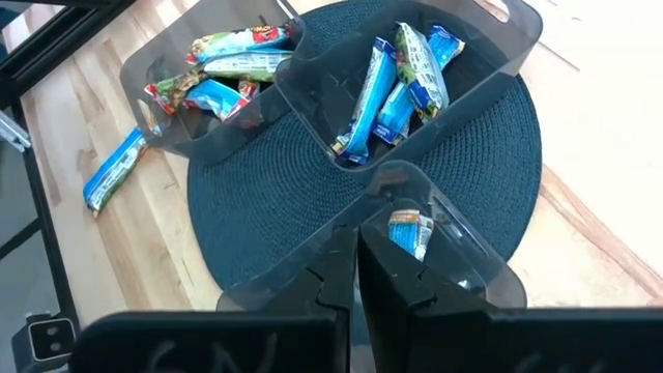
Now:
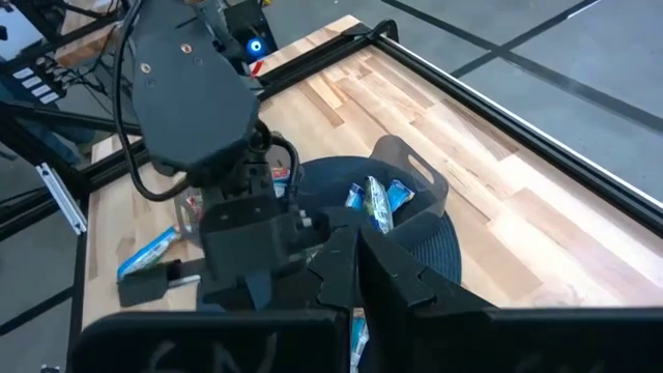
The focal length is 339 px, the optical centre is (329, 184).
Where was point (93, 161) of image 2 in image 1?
[10, 49]
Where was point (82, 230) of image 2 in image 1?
[25, 146]
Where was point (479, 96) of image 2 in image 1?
out of view
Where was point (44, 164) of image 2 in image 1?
out of view
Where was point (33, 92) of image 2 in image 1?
out of view
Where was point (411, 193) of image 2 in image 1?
[461, 43]
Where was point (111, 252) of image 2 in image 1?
[70, 170]
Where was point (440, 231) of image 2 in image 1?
[508, 95]
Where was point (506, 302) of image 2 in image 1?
[607, 183]
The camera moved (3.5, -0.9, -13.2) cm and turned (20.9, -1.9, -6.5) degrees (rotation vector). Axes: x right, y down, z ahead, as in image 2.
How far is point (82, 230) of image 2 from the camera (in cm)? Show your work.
Same point in image 1: (25, 146)
Lens distortion: small
Without the rotation = (25, 146) rotated by (-20.9, 1.9, 6.5) degrees = (42, 237)
Shift in x = 42 - 82 = -40 px
Pixels from centre = 42 - 329 = -287 px
Depth = (focal length * move right - pixels from centre * move ahead) / shift = (339 * 3.5 - (-287) * (-13.2)) / (-40) = (1186.5 - 3788.4) / (-40) = -2601.9 / (-40) = 65.0 cm
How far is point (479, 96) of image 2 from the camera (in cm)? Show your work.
Same point in image 1: out of view, so can't triangulate
Depth ≈ 58.4 cm
